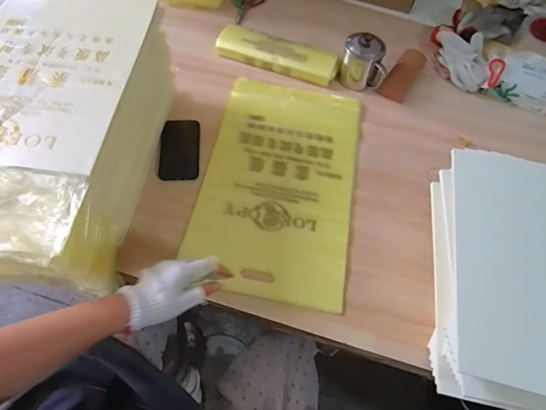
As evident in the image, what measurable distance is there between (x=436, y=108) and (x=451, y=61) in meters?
0.16

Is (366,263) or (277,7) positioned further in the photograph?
(277,7)

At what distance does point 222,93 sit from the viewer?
88.9cm

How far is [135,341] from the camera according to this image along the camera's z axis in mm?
620

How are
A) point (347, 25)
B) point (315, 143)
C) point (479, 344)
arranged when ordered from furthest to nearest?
point (347, 25)
point (315, 143)
point (479, 344)

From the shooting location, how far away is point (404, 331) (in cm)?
61.7

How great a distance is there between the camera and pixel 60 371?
1.686ft

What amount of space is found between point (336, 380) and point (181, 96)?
1192 mm

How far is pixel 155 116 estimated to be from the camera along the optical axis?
0.73 metres

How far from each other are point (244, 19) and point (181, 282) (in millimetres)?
863

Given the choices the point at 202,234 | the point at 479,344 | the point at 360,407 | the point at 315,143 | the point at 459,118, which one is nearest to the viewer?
the point at 479,344

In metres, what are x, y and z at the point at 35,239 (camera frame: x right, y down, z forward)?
(-0.283, 0.041, 0.428)

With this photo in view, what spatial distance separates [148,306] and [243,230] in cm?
26.7

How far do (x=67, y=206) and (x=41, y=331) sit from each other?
0.15 metres

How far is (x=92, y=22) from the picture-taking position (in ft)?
2.02

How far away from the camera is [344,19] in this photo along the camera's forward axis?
110.3 centimetres

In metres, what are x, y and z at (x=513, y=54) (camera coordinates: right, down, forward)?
(0.589, -0.369, 0.931)

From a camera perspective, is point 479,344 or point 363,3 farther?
point 363,3

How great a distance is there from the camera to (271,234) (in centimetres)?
68.4

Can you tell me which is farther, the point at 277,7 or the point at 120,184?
the point at 277,7

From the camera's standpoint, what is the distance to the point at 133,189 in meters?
0.63

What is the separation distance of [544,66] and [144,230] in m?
0.99

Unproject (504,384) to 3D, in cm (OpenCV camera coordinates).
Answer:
(30.2, 23.4, 48.2)
